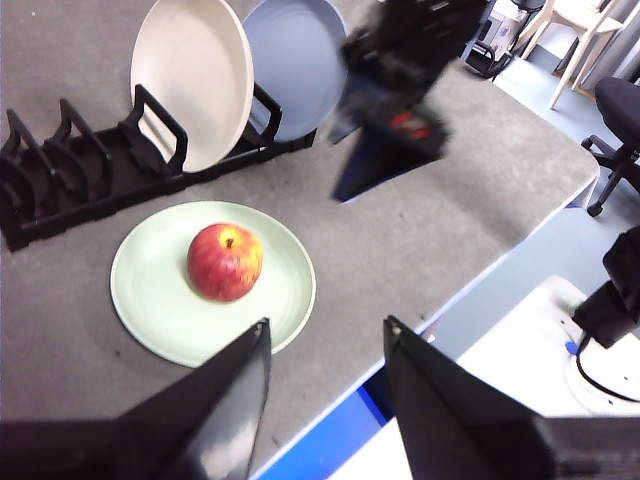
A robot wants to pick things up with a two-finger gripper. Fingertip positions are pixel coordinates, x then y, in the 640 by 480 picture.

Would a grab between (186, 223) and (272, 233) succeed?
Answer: No

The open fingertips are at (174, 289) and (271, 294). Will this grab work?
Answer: No

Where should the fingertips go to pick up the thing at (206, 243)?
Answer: [[177, 257], [269, 270]]

